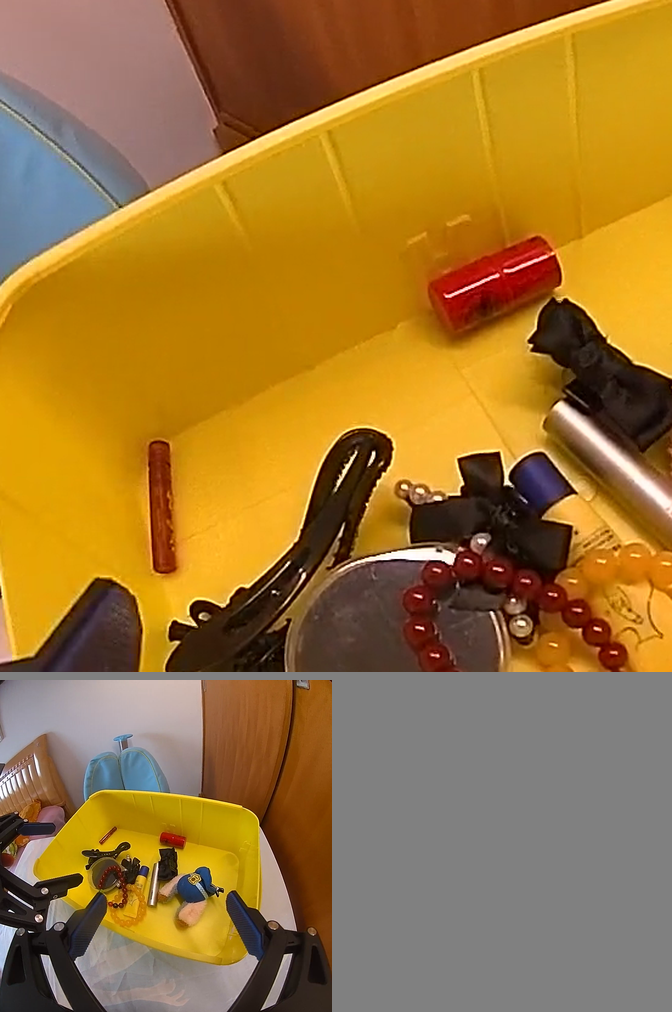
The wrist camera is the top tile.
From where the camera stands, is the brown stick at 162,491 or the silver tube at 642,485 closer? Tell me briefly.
The silver tube, it seems.

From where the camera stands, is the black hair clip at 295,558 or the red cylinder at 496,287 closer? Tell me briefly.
The black hair clip, it seems.

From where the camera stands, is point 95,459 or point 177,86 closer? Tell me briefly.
Point 95,459, it seems.

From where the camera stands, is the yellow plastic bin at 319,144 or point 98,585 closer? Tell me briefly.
Point 98,585, it seems.

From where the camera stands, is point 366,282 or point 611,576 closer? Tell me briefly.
Point 611,576, it seems.

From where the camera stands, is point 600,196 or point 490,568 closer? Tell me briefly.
Point 490,568, it seems.

